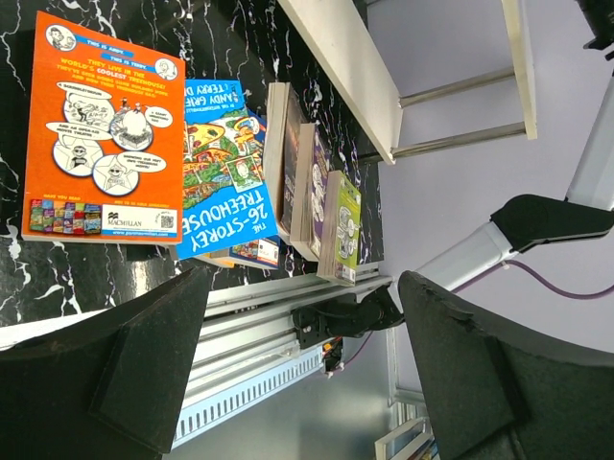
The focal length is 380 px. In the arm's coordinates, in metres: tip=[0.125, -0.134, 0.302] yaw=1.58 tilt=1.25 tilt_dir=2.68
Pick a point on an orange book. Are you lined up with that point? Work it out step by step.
Orange book: at (106, 163)
Where the gripper would land if lowered straight down: (27, 280)
Gap right in the image ≈ 0.036 m
Gap up in the image ≈ 0.107 m
Image right, in the arm's axes = (cos(yaw), sin(yaw)) = (cos(1.58), sin(1.58)) = (-0.009, 1.000)
Image up, in the arm's axes = (-sin(yaw), cos(yaw)) = (-1.000, -0.009)
Move = gap right · image right + gap up · image up = 0.036 · (-0.009, 1.000) + 0.107 · (-1.000, -0.009) = (-0.107, 0.035) m
Goal = tip + move = (0.125, -0.134) + (-0.107, 0.035) = (0.018, -0.099) m
Distance to move = √((-0.107)² + 0.035²) = 0.113 m
Lined up (within 0.02 m)? 0.113 ≥ 0.02, so no
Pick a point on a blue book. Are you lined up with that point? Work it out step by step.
Blue book: at (226, 201)
Where the gripper would land if lowered straight down: (27, 280)
Gap right in the image ≈ 0.166 m
Gap up in the image ≈ 0.093 m
Image right, in the arm's axes = (cos(yaw), sin(yaw)) = (cos(1.58), sin(1.58)) = (-0.009, 1.000)
Image up, in the arm's axes = (-sin(yaw), cos(yaw)) = (-1.000, -0.009)
Move = gap right · image right + gap up · image up = 0.166 · (-0.009, 1.000) + 0.093 · (-1.000, -0.009) = (-0.094, 0.165) m
Goal = tip + move = (0.125, -0.134) + (-0.094, 0.165) = (0.031, 0.031) m
Distance to move = √((-0.094)² + 0.165²) = 0.190 m
Lined up (within 0.02 m)? 0.190 ≥ 0.02, so no
